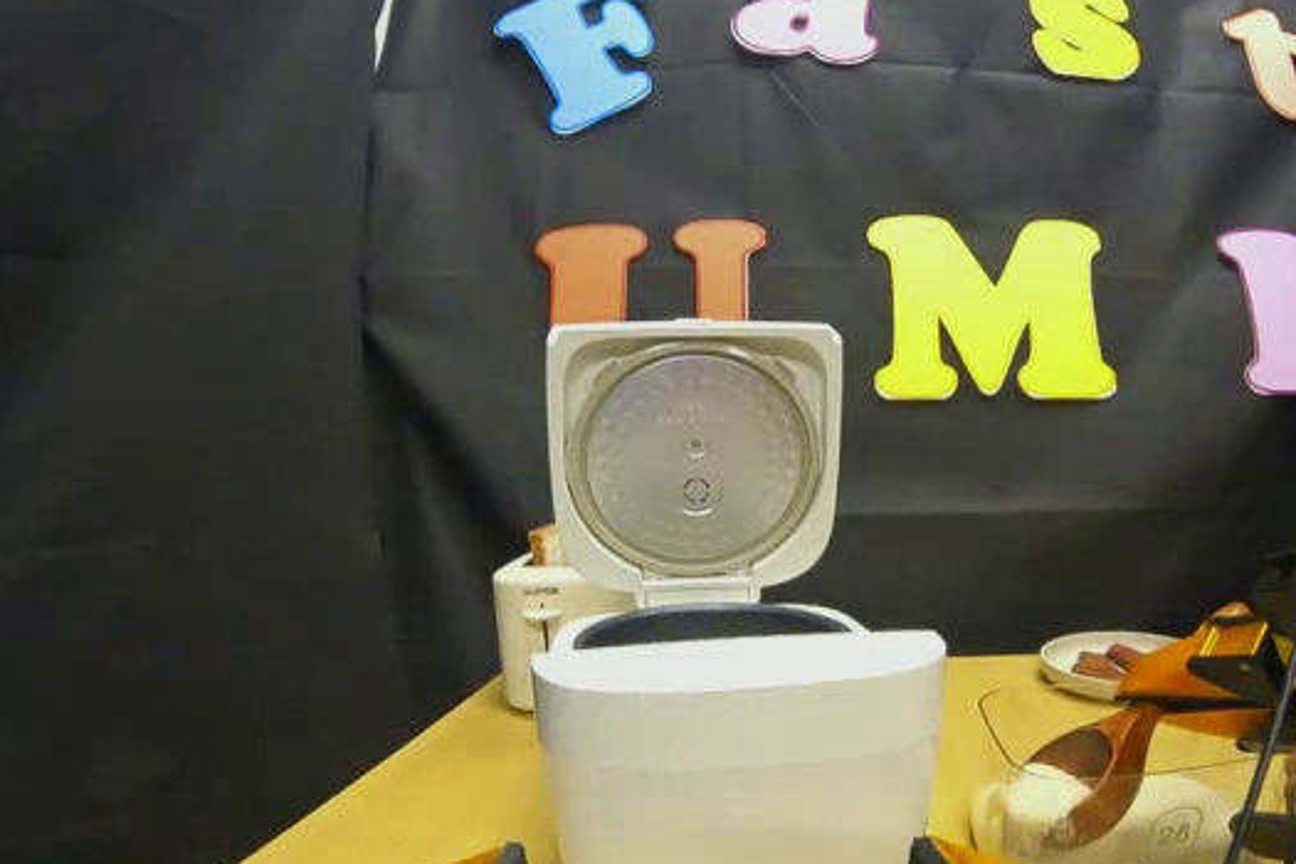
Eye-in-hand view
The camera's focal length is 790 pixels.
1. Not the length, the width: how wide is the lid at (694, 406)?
My estimate is 21.8 cm.
